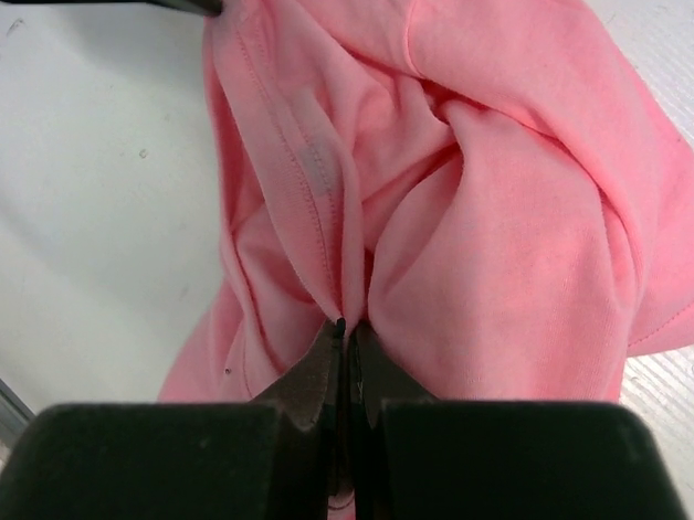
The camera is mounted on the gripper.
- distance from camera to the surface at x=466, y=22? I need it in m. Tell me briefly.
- The camera sees the surface at x=466, y=22 at a depth of 0.139 metres.
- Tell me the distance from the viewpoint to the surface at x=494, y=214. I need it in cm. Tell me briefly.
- From the viewpoint of this photo, the surface at x=494, y=214 is 12.8 centimetres away.
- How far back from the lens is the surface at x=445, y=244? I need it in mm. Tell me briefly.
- From the viewpoint of this photo, the surface at x=445, y=244 is 130 millimetres away.
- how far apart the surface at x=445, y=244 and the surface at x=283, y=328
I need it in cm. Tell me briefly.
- The distance from the surface at x=445, y=244 to the surface at x=283, y=328 is 6.6 centimetres.
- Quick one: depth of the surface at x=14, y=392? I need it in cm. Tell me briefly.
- Looking through the camera, the surface at x=14, y=392 is about 22.8 centimetres away.
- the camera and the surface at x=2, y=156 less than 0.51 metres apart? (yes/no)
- Yes
